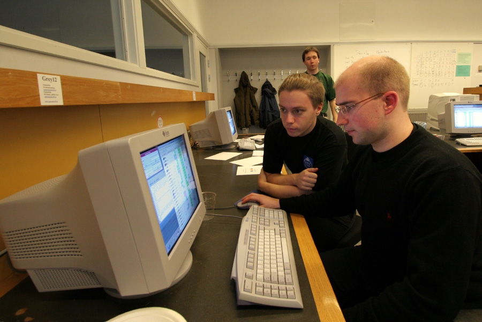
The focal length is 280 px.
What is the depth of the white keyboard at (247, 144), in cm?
264.6
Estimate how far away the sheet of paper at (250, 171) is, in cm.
184.1
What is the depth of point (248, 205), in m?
1.179
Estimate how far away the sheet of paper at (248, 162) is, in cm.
210.9
